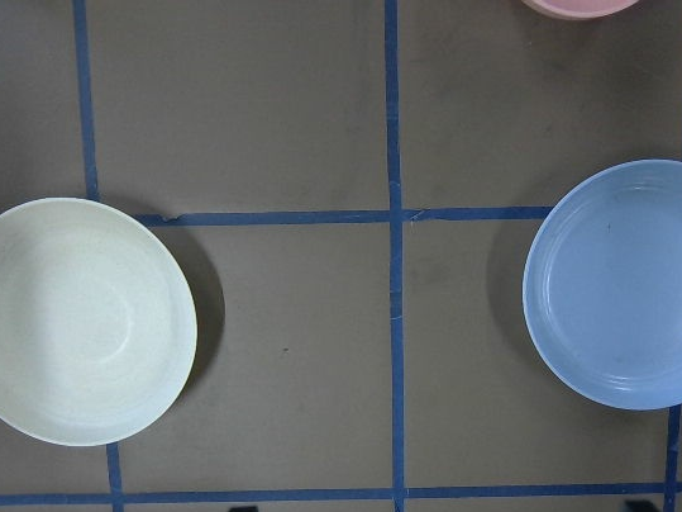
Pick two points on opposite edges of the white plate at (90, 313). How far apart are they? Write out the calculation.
Actual size ≈ 19.8 cm
Edges: (90, 202), (90, 444)
Apparent size = 444 - 202 = 242 px
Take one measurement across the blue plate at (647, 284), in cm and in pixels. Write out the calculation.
Actual size ≈ 19.9 cm
Edges: (647, 160), (647, 408)
Apparent size = 408 - 160 = 248 px
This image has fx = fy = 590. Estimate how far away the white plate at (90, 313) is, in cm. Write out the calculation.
Depth = focal length * actual size / apparent size = 590 * 19.8 / 242 = 48.3 cm
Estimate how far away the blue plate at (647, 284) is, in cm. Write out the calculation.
Depth = focal length * actual size / apparent size = 590 * 19.9 / 248 = 47.3 cm
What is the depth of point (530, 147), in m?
0.477
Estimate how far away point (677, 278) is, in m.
0.487
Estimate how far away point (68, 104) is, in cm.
47.1
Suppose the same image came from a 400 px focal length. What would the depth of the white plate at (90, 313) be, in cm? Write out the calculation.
Depth = focal length * actual size / apparent size = 400 * 19.8 / 242 = 32.7 cm
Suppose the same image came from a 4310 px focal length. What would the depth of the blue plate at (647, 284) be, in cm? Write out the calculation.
Depth = focal length * actual size / apparent size = 4310 * 19.9 / 248 = 345.8 cm
